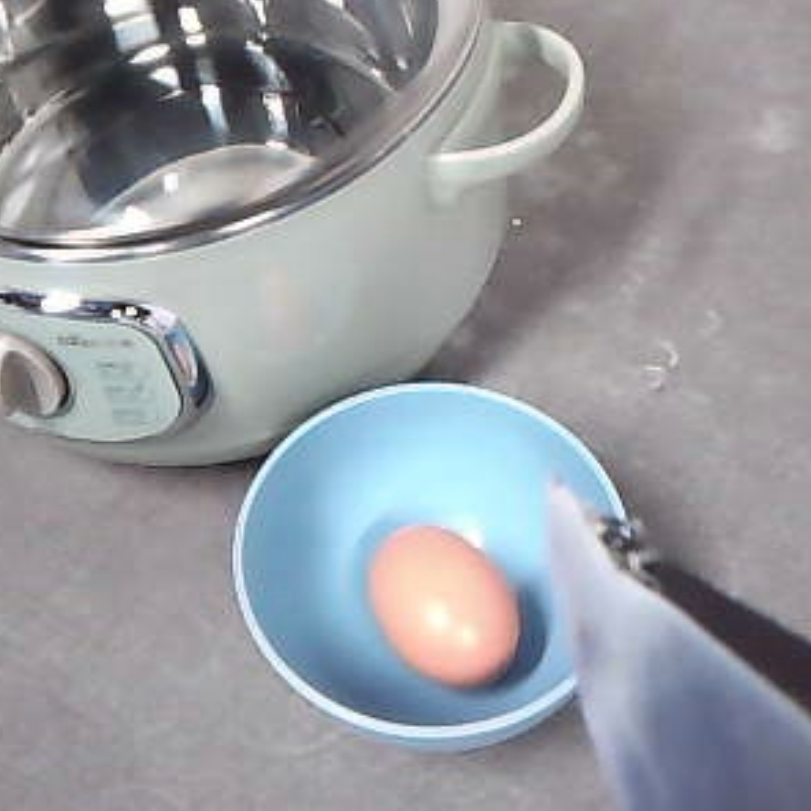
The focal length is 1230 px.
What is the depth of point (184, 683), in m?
0.419
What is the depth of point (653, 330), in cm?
47.6
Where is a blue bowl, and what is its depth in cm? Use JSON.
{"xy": [464, 458], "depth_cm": 41.7}
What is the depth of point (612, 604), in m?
0.117
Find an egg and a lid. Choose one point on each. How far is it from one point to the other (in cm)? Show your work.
Egg: at (439, 595), depth ≈ 38.3 cm
Lid: at (110, 102), depth ≈ 53.6 cm
Gap across the image ≈ 21.2 cm
Depth gap = 53.6 - 38.3 = 15.3 cm
Total distance = √(gap across the image² + depth gap²) = √(21.2² + 15.3²) = 26.1 cm
